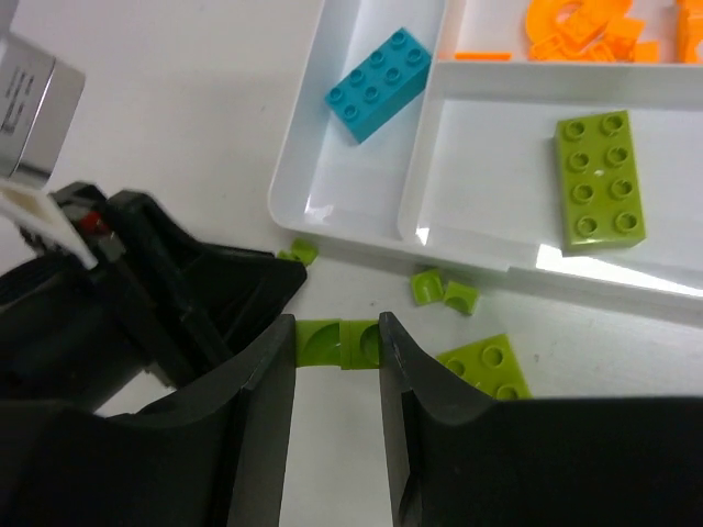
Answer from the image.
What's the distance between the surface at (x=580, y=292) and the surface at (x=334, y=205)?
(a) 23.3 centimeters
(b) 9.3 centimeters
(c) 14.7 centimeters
(c)
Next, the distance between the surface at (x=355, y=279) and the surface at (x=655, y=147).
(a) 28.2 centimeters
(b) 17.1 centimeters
(b)
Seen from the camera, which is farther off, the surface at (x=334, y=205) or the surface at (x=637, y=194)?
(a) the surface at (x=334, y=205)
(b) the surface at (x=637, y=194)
(a)
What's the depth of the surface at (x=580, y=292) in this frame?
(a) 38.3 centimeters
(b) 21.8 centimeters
(b)
